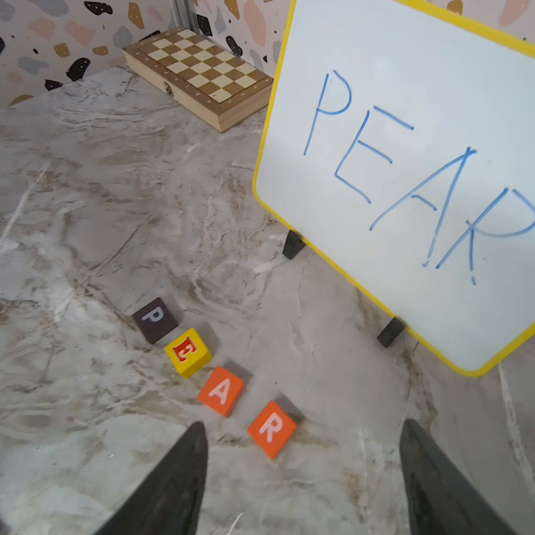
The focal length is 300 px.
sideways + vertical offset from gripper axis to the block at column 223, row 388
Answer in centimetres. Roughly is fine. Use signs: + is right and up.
-7, -12

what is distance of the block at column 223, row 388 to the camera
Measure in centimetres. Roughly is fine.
26

